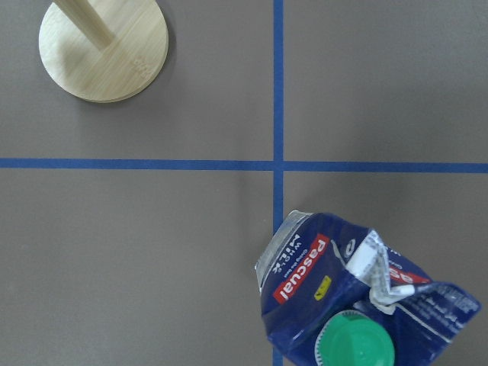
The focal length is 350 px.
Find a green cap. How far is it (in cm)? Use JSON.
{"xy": [356, 344], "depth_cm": 14.9}
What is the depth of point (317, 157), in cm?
34.9
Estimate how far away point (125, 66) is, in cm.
34.2
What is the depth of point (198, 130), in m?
0.351
